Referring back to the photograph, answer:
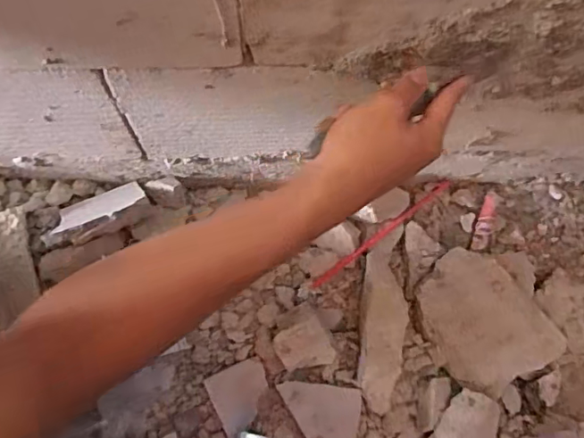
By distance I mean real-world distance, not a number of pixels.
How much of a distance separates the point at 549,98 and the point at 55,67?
48.3cm

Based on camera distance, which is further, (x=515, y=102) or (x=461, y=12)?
(x=515, y=102)

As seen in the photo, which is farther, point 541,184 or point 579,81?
point 541,184

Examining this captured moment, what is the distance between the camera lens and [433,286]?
730 millimetres

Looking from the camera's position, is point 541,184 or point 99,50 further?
point 541,184

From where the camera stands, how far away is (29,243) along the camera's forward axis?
679mm

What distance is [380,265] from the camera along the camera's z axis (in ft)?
2.41

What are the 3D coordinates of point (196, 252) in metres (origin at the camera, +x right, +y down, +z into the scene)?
(-0.063, 0.022, 0.347)

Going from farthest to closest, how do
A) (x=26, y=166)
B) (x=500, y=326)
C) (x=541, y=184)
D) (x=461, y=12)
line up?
(x=541, y=184) → (x=500, y=326) → (x=26, y=166) → (x=461, y=12)

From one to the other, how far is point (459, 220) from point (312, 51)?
457mm

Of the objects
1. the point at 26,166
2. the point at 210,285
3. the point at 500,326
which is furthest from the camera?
the point at 500,326

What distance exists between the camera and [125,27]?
0.40m

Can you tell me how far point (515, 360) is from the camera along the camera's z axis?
0.71 meters

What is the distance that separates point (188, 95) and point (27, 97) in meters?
0.15

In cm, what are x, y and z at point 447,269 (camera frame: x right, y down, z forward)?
(22.0, 7.2, 73.5)

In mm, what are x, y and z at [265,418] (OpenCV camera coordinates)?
(-36, 272, 714)

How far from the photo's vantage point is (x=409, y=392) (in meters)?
0.72

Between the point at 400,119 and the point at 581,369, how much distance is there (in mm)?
632

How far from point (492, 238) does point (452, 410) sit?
275mm

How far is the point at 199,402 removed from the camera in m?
0.72

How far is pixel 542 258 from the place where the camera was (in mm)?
817

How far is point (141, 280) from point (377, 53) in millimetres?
273

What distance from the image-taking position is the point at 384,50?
44.4 cm
